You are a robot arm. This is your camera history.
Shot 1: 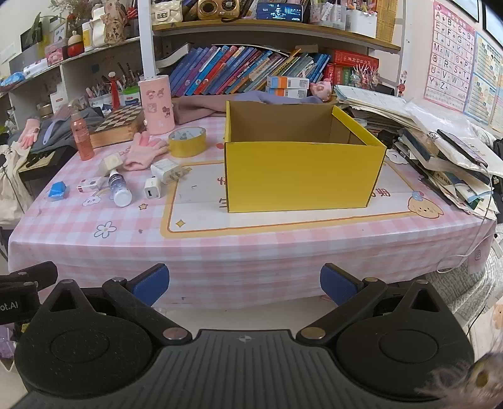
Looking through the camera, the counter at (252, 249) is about 32.3 centimetres away.
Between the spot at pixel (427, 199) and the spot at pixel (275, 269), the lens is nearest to the spot at pixel (275, 269).
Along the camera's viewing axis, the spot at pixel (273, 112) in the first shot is 47.3 centimetres out.
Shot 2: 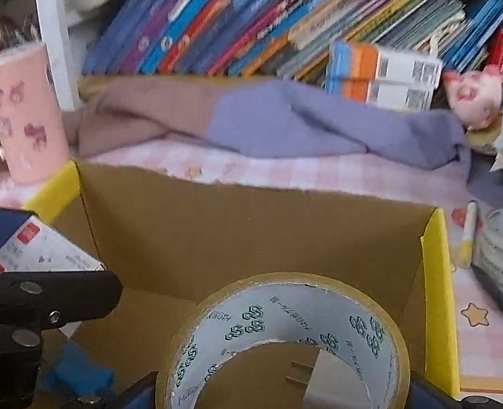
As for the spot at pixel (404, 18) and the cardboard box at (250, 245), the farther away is the spot at pixel (404, 18).
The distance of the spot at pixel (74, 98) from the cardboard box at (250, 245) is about 50.7 centimetres.
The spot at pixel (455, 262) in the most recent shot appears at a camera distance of 35.7 centimetres.
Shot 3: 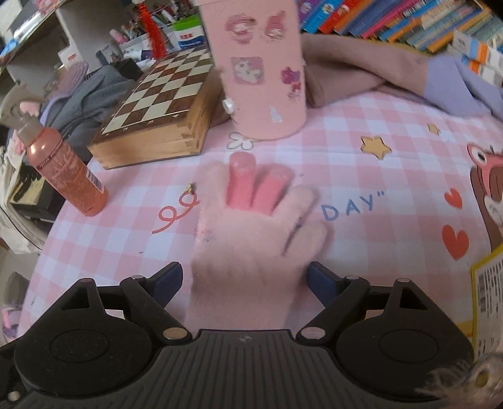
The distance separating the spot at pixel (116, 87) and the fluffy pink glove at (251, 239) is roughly 35.4 centimetres.
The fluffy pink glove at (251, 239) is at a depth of 16.7 centimetres.
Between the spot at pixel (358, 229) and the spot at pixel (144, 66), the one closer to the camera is the spot at pixel (358, 229).
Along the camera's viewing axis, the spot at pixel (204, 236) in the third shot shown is 17.2 centimetres out.
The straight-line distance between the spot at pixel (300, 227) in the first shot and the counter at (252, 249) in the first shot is 8.1 centimetres.
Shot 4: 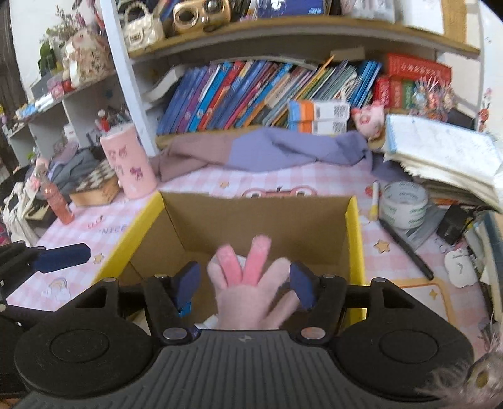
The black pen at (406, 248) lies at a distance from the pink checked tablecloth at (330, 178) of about 22.3 centimetres.
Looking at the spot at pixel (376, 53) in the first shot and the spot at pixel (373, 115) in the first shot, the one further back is the spot at pixel (376, 53) in the first shot.
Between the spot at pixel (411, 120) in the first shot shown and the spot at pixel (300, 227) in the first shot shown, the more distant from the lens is the spot at pixel (411, 120) in the first shot shown.
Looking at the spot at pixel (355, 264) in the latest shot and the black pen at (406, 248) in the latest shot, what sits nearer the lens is the spot at pixel (355, 264) in the latest shot.
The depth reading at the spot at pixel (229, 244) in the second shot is 27.6 centimetres.
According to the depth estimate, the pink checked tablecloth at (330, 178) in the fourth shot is 46.4 centimetres from the camera.
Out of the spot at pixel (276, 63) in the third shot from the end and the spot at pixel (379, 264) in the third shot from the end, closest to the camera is the spot at pixel (379, 264) in the third shot from the end.
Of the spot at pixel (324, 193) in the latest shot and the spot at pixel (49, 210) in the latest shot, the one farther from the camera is the spot at pixel (49, 210) in the latest shot.
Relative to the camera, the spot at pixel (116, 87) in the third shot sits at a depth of 31.9 centimetres.
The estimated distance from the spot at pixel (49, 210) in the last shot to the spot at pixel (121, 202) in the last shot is 30.3 centimetres.
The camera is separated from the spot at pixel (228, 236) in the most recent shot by 31.4 centimetres.
